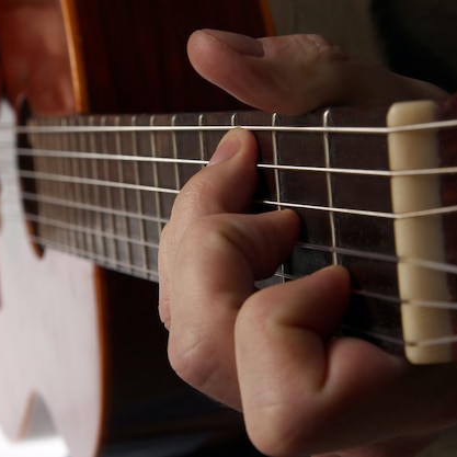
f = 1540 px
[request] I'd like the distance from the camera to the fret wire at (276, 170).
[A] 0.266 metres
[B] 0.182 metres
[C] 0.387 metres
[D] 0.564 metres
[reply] [C]
